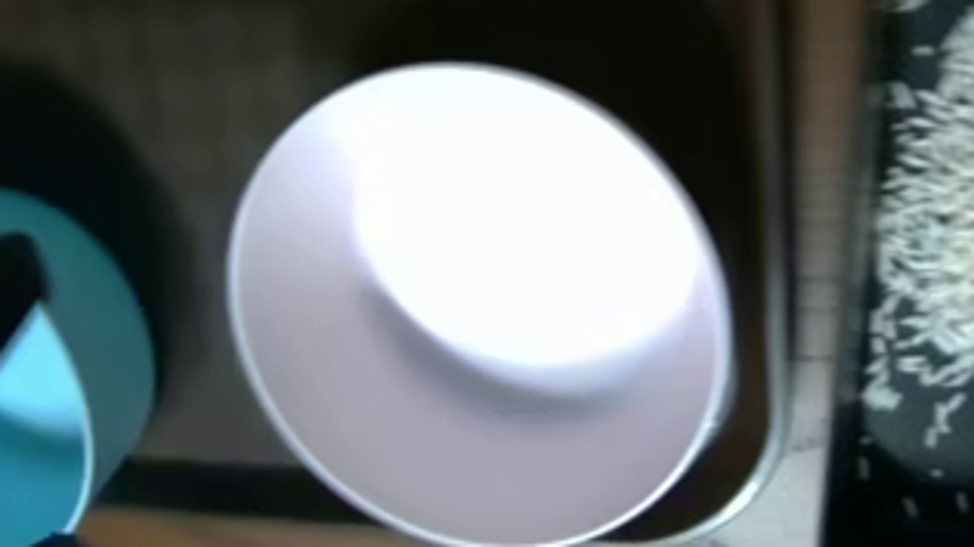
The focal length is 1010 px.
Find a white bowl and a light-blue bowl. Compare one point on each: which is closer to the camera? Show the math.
White bowl: at (477, 295), depth ~ 27.4 cm
Light-blue bowl: at (44, 434), depth ~ 33.8 cm
Compare the depths: 27.4 < 33.8
Answer: white bowl
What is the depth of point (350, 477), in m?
0.254
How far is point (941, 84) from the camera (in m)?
0.234
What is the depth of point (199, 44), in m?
0.278
